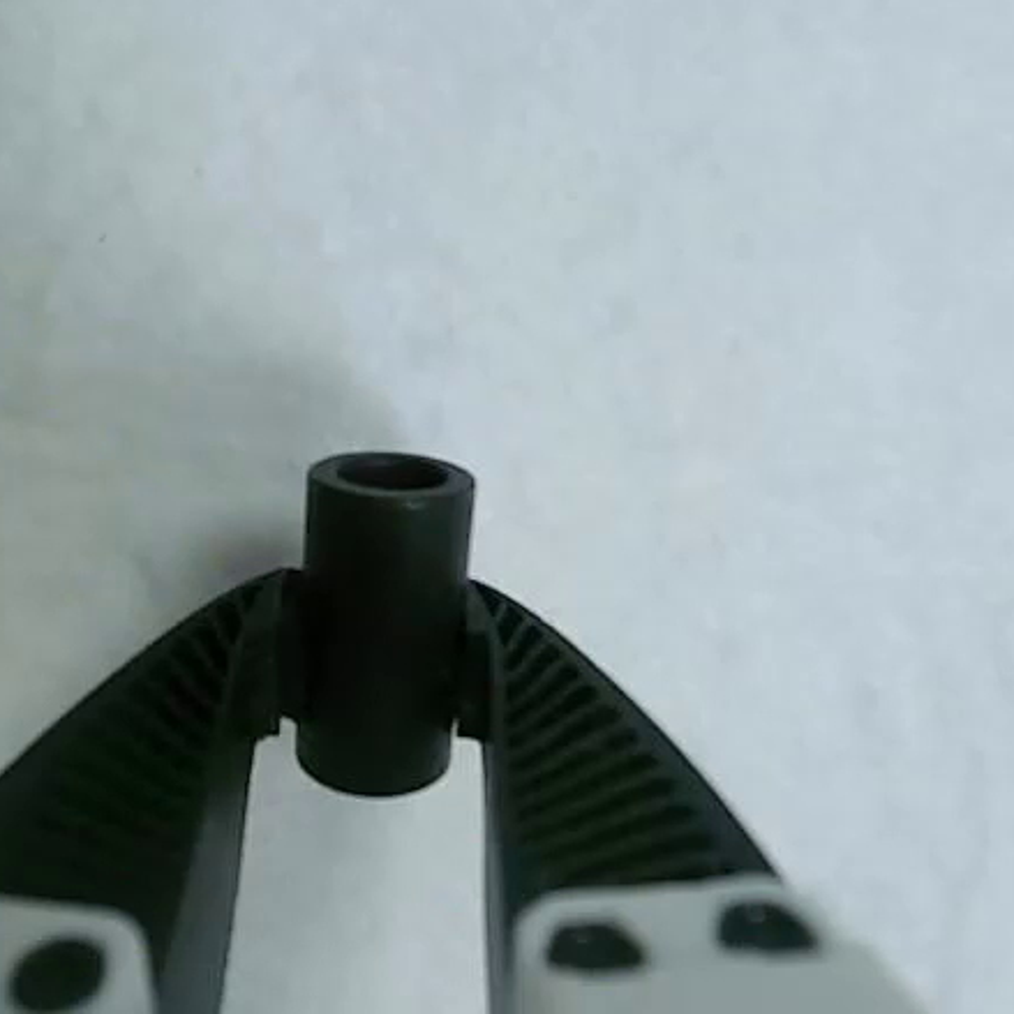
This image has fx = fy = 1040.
Question: I'm curious how wide the black sleeve is. A rough figure will do. Spell it out.
Answer: Two centimetres.

Question: The black sleeve — real length? A rough figure will do. Spell it out.
Answer: Four centimetres.

Question: Compute the depth of the black sleeve in camera coordinates. A rough figure will do. Spell it out.
Answer: Twelve centimetres.

